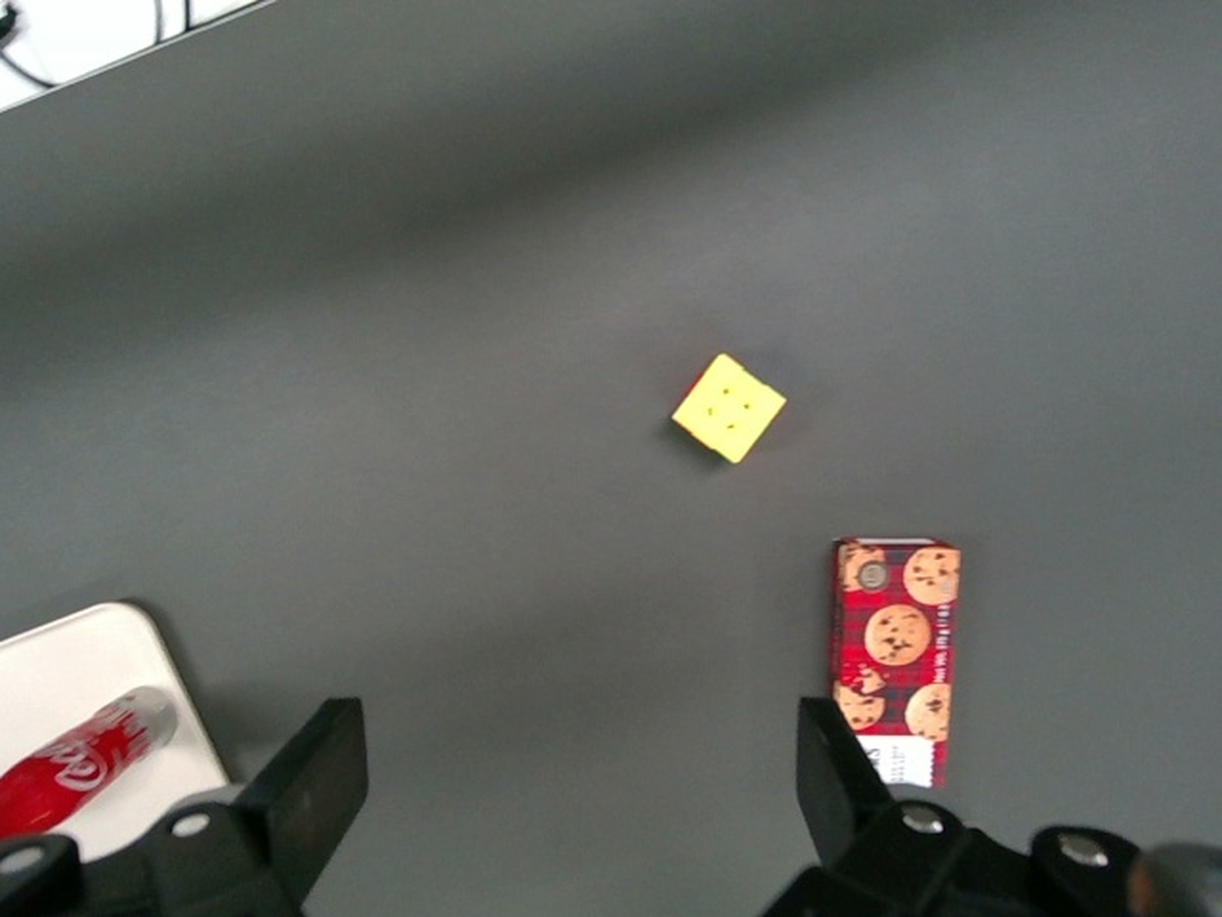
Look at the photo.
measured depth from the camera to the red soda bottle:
19.4 inches
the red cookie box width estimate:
3.5 inches
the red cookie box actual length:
7.5 inches
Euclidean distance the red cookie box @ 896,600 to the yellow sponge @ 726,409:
7.6 inches
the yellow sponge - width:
2.3 inches
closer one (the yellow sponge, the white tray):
the yellow sponge
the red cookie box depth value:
21.4 inches
